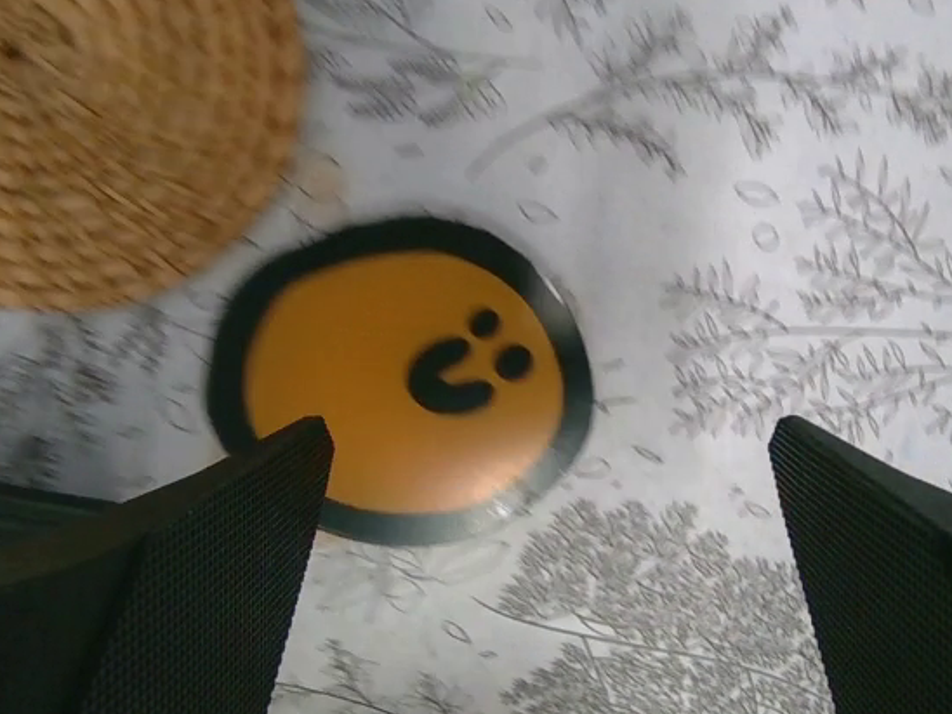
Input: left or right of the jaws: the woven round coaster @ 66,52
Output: The answer is left.
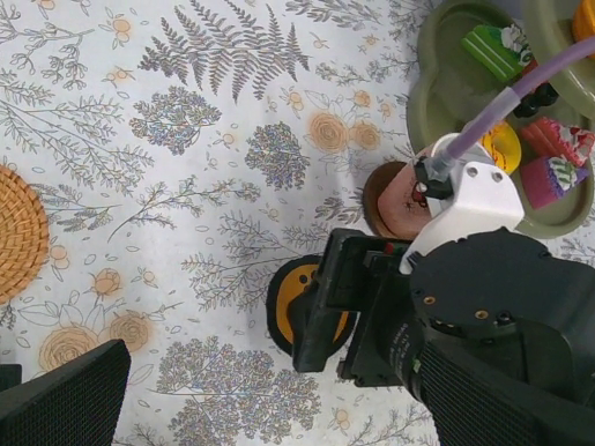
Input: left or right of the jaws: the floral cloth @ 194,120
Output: The answer is left.
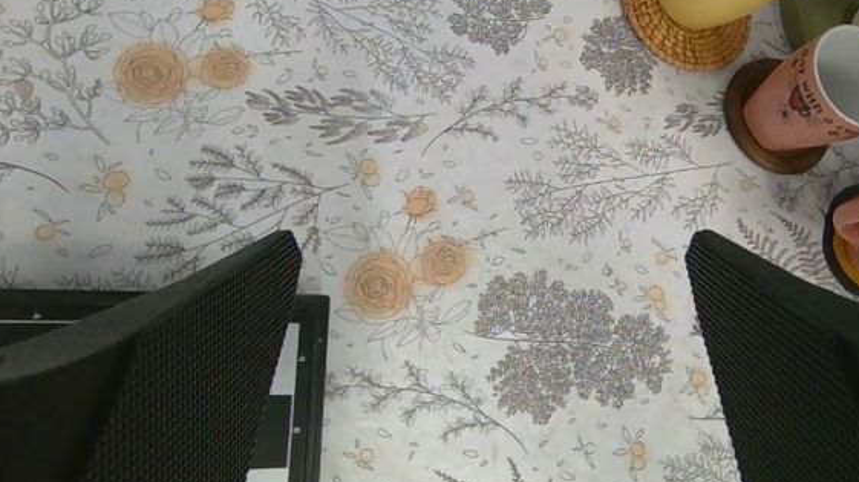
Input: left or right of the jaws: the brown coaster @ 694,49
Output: The answer is right.
